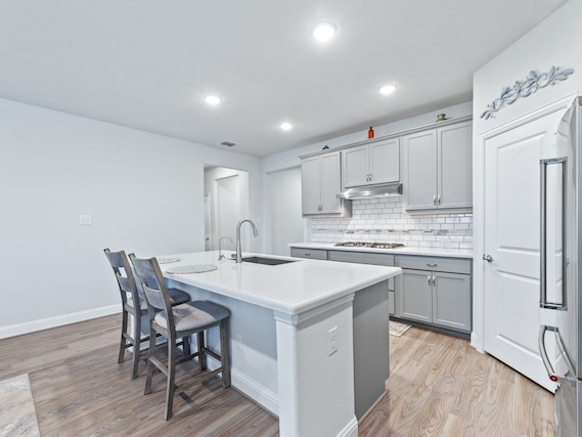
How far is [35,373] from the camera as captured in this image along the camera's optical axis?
7.51ft

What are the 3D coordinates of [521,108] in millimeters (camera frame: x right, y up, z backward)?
(1739, 825, -2072)

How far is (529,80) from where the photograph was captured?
6.55 feet

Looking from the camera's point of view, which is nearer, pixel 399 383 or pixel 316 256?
pixel 399 383

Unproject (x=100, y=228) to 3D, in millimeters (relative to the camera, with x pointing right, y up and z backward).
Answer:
(-2474, -135, -3603)

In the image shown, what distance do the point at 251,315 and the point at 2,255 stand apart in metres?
3.05

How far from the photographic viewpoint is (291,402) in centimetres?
123

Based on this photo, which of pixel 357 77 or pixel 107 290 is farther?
pixel 107 290

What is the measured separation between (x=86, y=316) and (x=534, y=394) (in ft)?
14.9

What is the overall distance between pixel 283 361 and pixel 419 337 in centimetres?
220

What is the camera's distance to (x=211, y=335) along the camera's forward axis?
7.60ft

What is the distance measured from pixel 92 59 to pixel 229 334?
2.44m

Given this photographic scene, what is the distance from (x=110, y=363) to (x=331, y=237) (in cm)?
329

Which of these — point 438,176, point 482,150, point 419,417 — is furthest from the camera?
point 438,176

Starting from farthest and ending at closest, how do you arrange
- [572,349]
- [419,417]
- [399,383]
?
[399,383] > [419,417] > [572,349]

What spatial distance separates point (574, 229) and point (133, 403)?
2.56 meters

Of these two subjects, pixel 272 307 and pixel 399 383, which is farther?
pixel 399 383

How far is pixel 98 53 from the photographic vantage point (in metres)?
2.17

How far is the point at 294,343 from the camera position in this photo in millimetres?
1199

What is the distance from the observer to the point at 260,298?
4.18 ft

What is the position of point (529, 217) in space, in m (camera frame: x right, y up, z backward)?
(1.75, 0.01, -2.02)

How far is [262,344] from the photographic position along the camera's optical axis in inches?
71.3

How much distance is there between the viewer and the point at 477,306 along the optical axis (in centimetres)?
252
